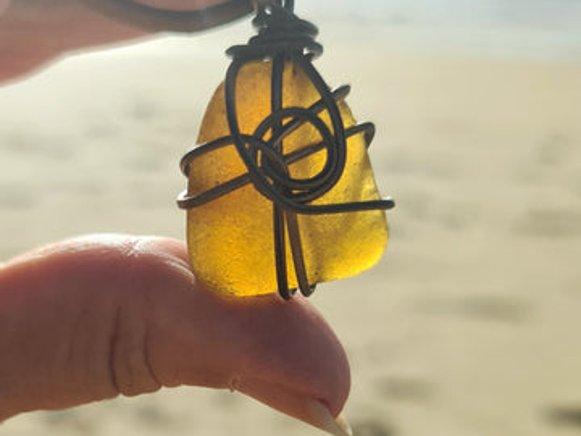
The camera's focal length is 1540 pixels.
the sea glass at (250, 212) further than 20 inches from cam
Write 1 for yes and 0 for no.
0
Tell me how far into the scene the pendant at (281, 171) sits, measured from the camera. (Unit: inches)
approximately 8.2 inches
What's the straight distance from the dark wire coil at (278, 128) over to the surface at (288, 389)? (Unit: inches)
approximately 1.7 inches
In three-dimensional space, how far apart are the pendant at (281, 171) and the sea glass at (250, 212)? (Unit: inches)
approximately 0.3 inches
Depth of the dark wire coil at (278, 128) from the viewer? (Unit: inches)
approximately 8.2 inches
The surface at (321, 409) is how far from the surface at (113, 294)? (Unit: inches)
approximately 1.4 inches
